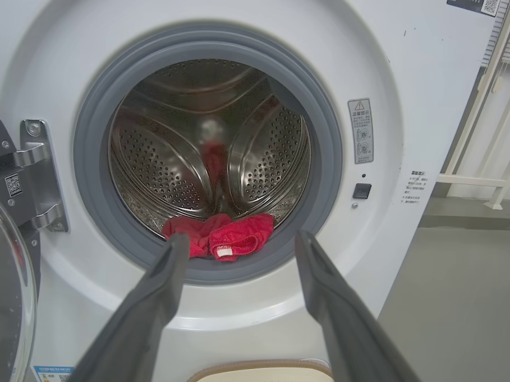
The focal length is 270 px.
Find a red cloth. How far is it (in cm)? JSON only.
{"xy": [239, 238], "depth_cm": 46.1}
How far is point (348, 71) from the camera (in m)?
0.31
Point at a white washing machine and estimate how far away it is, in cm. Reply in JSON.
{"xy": [364, 65], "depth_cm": 30.7}
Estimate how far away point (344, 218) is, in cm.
40.5
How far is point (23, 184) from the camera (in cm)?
28.5
